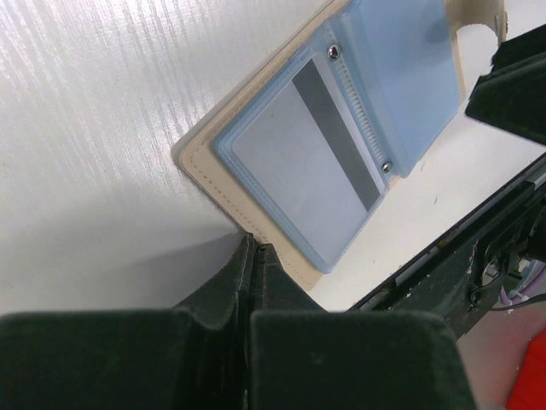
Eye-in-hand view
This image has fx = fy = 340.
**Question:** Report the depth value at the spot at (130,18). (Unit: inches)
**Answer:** 4 inches.

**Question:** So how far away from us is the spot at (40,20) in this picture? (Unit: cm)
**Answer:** 9 centimetres.

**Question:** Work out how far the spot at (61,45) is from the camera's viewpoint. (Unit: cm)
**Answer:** 9 centimetres.

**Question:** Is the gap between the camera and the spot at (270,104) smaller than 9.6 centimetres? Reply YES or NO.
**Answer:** NO.

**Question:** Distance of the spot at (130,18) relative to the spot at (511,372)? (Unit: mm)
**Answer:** 683 millimetres.

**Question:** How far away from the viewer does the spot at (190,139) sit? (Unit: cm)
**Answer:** 12 centimetres.

